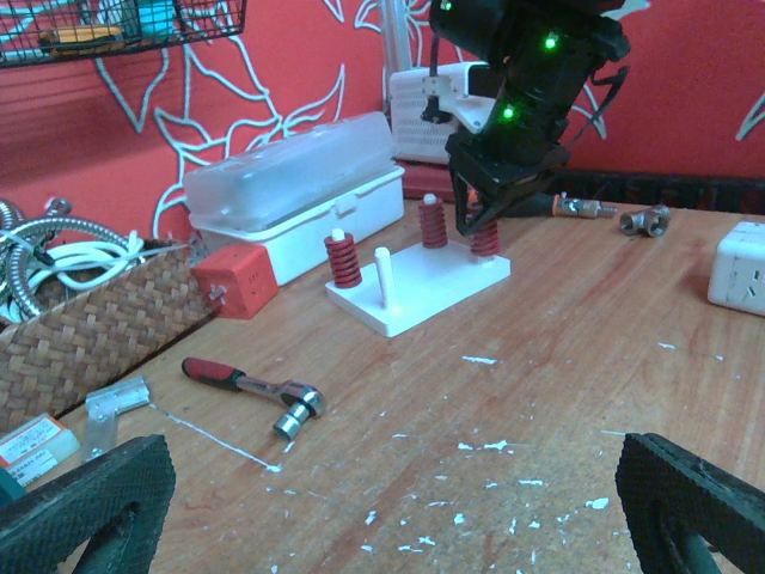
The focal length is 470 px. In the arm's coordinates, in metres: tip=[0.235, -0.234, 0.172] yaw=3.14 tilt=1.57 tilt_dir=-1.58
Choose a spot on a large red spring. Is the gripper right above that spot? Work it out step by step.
Large red spring: pixel (341, 250)
Where the gripper would land: below the image
Gap right in the image ≈ -0.068 m
Gap up in the image ≈ 0.363 m
Image right, in the arm's axes = (cos(yaw), sin(yaw)) = (cos(3.14), sin(3.14)) = (-1.000, 0.002)
Image up, in the arm's axes = (-sin(yaw), cos(yaw)) = (-0.002, -1.000)
Move = gap right * image right + gap up * image up = -0.068 * (-1.000, 0.002) + 0.363 * (-0.002, -1.000) = (0.067, -0.363) m
New position = tip + move = (0.235, -0.234) + (0.067, -0.363) = (0.302, -0.597) m
Length of the move = sqrt(0.067^2 + (-0.363)^2) = 0.369 m
Lined up (within 0.02 m)? 0.369 >= 0.02, so no
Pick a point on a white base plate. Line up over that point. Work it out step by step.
White base plate: pixel (434, 280)
Where the gripper would land: below the image
Gap right in the image ≈ 0.019 m
Gap up in the image ≈ 0.358 m
Image right, in the arm's axes = (cos(yaw), sin(yaw)) = (cos(3.14), sin(3.14)) = (-1.000, 0.002)
Image up, in the arm's axes = (-sin(yaw), cos(yaw)) = (-0.002, -1.000)
Move = gap right * image right + gap up * image up = 0.019 * (-1.000, 0.002) + 0.358 * (-0.002, -1.000) = (-0.020, -0.358) m
New position = tip + move = (0.235, -0.234) + (-0.020, -0.358) = (0.215, -0.592) m
Length of the move = sqrt((-0.020)^2 + (-0.358)^2) = 0.359 m
Lined up before moving (within 0.02 m)? 0.359 >= 0.02, so no
